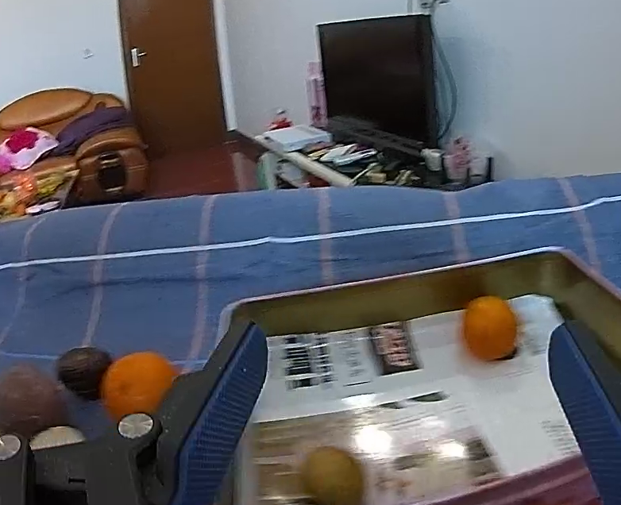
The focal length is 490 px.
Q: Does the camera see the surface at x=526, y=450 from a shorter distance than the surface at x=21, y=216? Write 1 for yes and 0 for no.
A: 1
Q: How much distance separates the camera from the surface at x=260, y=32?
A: 321cm
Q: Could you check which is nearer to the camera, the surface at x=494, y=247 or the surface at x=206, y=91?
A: The surface at x=494, y=247
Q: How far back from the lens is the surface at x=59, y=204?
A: 183cm
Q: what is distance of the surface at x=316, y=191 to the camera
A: 36cm
